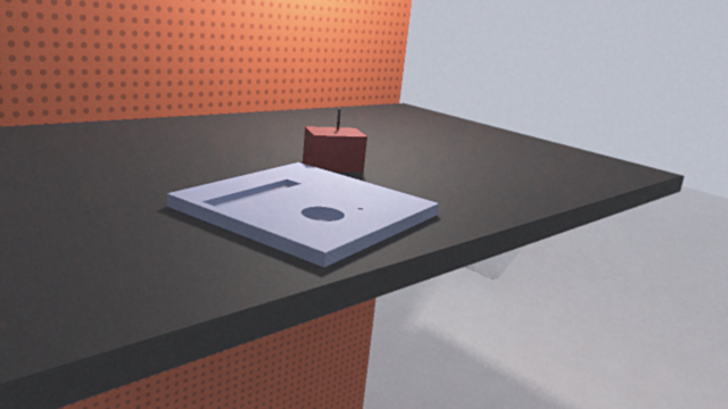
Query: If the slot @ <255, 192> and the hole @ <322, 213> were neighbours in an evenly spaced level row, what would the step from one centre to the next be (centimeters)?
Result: 9
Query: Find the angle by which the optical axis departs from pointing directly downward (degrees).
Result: 72
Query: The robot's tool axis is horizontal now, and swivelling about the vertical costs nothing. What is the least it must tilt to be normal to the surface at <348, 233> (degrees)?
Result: 90
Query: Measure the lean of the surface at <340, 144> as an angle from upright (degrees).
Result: 0
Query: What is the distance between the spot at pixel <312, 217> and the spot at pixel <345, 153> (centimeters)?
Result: 20
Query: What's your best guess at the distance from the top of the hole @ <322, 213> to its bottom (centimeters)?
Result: 1
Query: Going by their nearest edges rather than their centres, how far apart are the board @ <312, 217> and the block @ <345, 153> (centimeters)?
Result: 2
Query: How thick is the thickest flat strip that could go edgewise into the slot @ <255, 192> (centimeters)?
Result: 2
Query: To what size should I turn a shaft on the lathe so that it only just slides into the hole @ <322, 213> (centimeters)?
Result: 5
